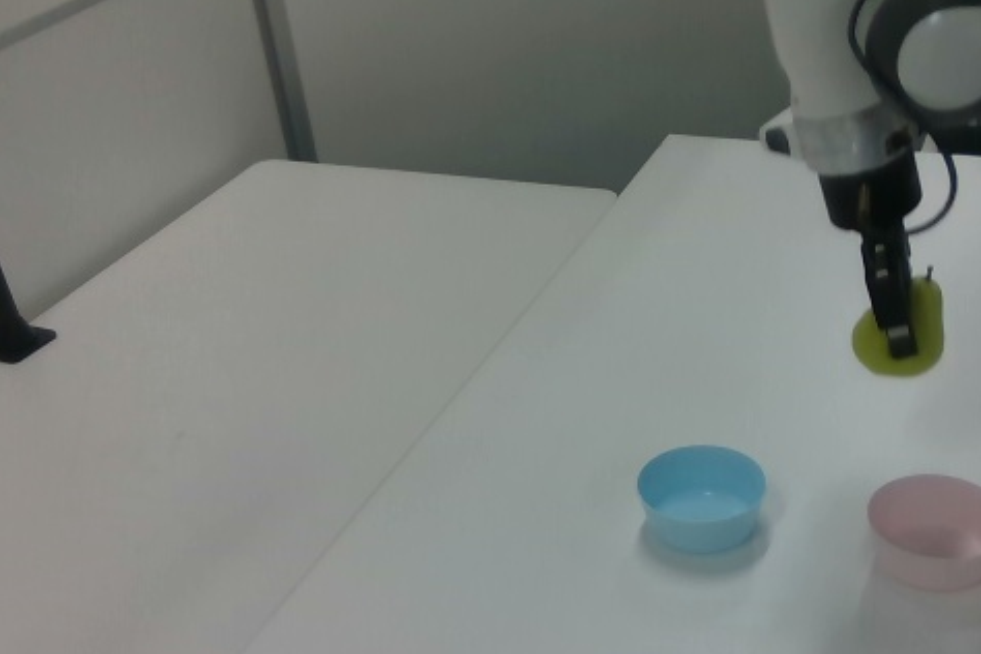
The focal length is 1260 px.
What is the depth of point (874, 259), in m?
1.00
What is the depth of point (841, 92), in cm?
91.9
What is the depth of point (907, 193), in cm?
97.8
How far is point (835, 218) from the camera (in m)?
1.00
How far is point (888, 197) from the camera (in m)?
0.97
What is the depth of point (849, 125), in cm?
93.0
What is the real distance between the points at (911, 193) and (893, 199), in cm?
1.9
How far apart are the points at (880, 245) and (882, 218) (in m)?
0.02
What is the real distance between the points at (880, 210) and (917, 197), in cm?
3.6
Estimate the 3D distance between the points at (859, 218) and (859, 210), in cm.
0.7
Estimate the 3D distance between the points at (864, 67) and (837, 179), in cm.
9.9
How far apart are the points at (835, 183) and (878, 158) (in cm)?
4.5
